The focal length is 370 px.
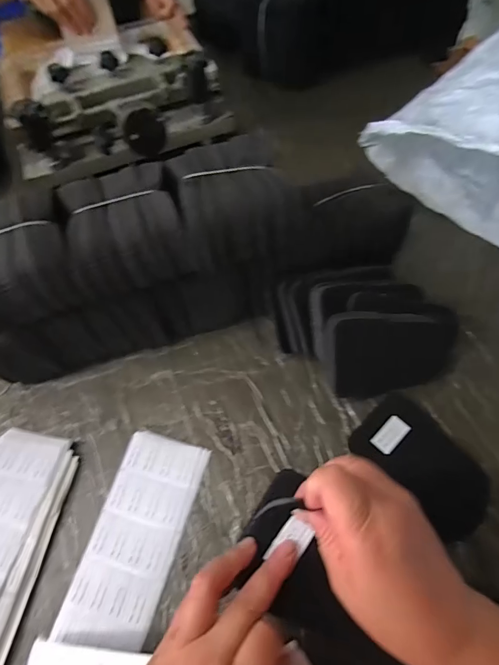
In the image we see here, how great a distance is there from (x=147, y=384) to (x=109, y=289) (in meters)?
0.134

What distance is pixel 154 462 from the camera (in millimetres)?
419

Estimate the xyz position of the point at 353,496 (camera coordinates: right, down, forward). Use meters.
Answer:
(0.062, 0.097, 0.221)

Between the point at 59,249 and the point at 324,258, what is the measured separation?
31.2cm

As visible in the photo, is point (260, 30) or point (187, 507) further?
point (260, 30)

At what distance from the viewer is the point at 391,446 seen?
40.1cm

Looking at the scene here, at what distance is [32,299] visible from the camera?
372 millimetres

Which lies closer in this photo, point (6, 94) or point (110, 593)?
point (110, 593)

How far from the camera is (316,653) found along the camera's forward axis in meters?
0.308

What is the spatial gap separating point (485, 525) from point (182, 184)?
0.457 m

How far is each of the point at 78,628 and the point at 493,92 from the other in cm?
76.0

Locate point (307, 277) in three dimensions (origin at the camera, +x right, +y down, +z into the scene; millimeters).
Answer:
(68, -64, 436)

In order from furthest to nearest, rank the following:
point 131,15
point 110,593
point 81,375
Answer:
point 131,15 > point 81,375 > point 110,593

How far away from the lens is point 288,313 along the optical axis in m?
0.445

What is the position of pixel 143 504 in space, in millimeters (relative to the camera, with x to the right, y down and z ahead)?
(-113, 182, 397)

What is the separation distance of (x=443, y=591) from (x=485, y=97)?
56.1 centimetres

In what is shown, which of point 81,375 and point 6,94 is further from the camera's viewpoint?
point 6,94

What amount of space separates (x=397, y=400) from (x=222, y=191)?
0.299 m

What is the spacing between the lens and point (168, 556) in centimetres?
37.2

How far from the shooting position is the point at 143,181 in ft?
1.312

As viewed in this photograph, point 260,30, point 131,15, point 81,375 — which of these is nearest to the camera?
point 81,375

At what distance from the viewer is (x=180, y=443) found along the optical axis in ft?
1.414

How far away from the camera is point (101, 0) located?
64.2 centimetres
